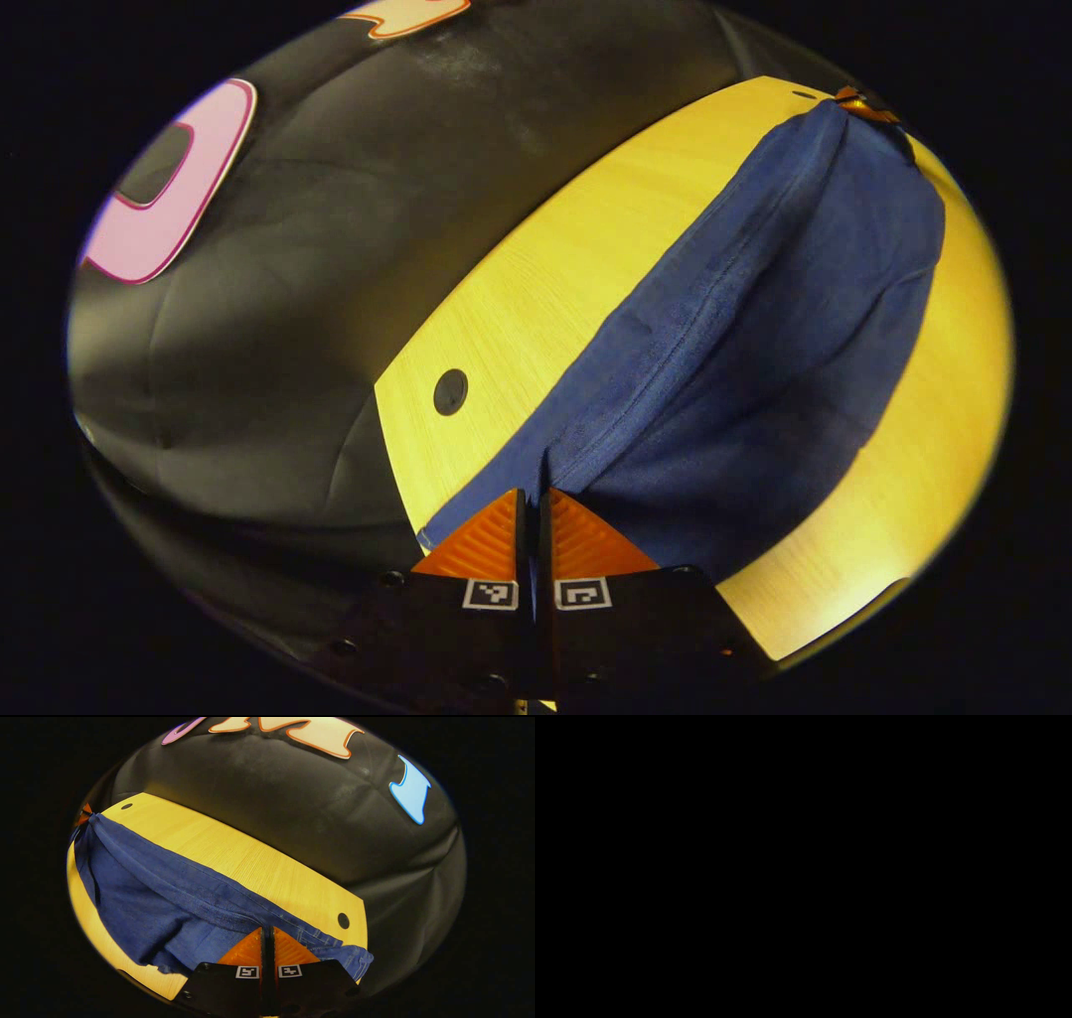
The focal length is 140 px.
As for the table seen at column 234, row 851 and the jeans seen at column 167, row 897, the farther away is the table.
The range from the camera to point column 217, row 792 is 263mm.
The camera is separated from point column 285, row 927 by 206mm.
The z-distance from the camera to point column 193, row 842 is 262mm.
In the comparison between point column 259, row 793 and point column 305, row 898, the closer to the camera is point column 259, row 793.
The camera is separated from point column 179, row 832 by 257mm.
